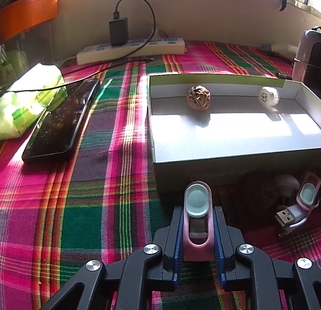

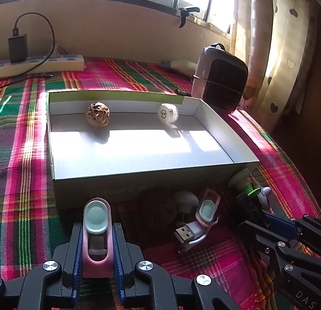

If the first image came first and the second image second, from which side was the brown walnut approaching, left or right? right
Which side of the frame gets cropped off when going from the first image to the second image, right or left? left
